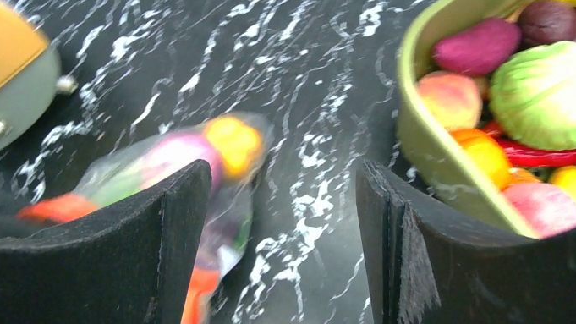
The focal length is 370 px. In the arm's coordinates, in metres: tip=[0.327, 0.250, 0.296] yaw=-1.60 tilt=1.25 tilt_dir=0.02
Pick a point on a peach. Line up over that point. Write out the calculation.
Peach: pixel (447, 90)
Where the gripper would land: (322, 231)
Error right in the picture ≈ 0.130 m
Error up in the picture ≈ 0.120 m
Picture right, in the arm's axes = (cos(yaw), sin(yaw)) = (cos(-1.60), sin(-1.60)) = (-0.029, -1.000)
Picture up, in the arm's axes = (-sin(yaw), cos(yaw)) = (1.000, -0.029)
Move = error right · picture right + error up · picture up = 0.130 · (-0.029, -1.000) + 0.120 · (1.000, -0.029) = (0.116, -0.133) m
Goal = tip + move = (0.327, 0.250) + (0.116, -0.133) = (0.443, 0.117) m
Length of the move = √(0.116² + (-0.133)²) = 0.176 m
Lined up before the move (within 0.02 m)? 0.176 ≥ 0.02, so no
